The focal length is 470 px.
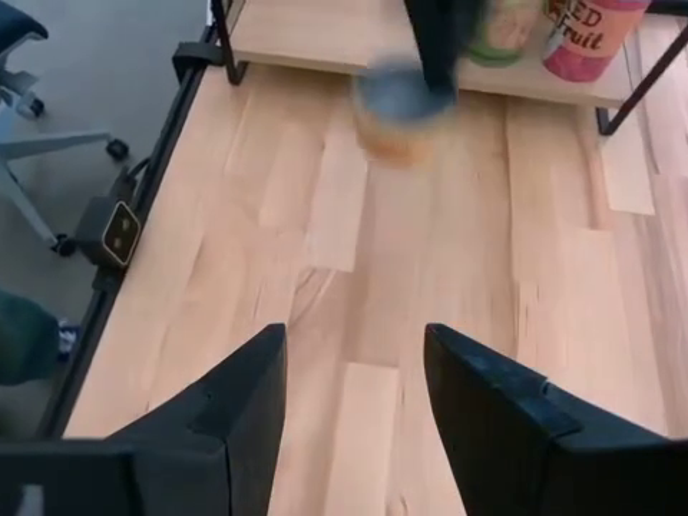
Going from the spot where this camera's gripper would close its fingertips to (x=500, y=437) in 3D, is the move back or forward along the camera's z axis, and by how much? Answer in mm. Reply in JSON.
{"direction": "back", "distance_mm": 36}

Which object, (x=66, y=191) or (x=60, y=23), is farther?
(x=60, y=23)

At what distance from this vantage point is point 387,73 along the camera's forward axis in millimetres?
298

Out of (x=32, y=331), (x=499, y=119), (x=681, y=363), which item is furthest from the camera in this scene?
(x=32, y=331)

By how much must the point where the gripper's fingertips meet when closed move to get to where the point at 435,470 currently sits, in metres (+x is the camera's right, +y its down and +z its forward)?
(0.061, 0.134, 0.228)

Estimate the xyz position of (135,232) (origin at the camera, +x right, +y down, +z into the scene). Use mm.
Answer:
(-183, -22, 398)

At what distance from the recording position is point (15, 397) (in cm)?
113.9

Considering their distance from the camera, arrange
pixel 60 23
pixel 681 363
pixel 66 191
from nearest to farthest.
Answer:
1. pixel 681 363
2. pixel 66 191
3. pixel 60 23

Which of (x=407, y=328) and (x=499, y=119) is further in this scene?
(x=499, y=119)

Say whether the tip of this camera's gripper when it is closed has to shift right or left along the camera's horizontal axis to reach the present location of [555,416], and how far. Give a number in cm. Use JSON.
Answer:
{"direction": "right", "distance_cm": 2.5}

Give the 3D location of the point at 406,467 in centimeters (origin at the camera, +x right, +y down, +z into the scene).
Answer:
(4.5, 15.2, 33.7)

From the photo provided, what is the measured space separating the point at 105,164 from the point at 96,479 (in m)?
1.66

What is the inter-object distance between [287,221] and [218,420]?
1.226 ft

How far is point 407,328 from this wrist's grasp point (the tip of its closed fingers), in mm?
285

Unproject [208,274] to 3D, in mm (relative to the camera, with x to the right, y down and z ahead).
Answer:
(-118, 14, 400)

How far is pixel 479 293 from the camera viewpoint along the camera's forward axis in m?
0.41

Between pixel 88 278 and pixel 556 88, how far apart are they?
4.151 feet

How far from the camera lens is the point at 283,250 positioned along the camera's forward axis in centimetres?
41.5

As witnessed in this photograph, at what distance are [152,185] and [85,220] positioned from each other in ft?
0.32

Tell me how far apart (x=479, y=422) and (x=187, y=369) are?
32.2cm

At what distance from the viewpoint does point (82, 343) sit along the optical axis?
0.36 meters

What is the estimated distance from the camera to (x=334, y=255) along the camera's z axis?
416mm

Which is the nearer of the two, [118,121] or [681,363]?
[681,363]

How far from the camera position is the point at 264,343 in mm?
93

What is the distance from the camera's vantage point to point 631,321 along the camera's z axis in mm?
402

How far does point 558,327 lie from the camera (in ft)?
1.30

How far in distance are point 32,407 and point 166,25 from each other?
1.45 meters
